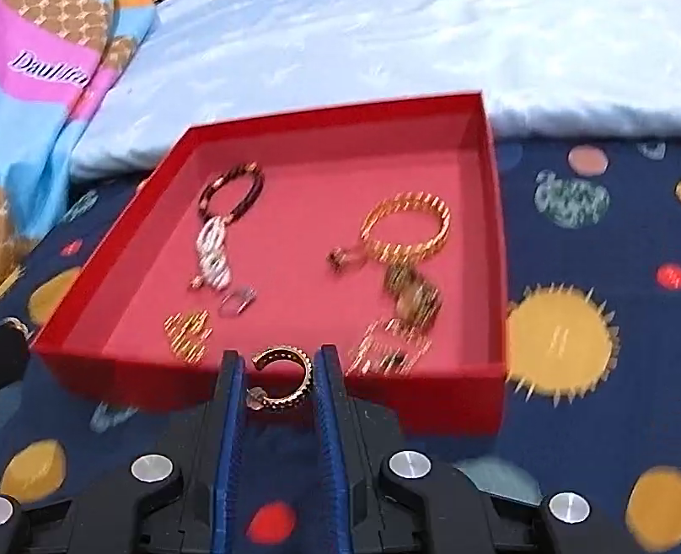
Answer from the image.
From the lens, the spot at column 32, row 448 is about 25.4 cm away.
The actual distance between the spot at column 512, row 293 and the spot at column 652, row 59 is close to 29.5 cm.
Relative to the camera, the spot at column 425, row 62 sits at a depth of 43.9 cm.
Comparing the spot at column 512, row 293 with the spot at column 565, row 41, the nearer to the camera is the spot at column 512, row 293.
The depth of the spot at column 462, row 37 is 46.7 cm.
The camera is separated from the spot at column 118, row 212 by 42.7 cm.
The depth of the spot at column 652, row 59 is 38.0 cm.
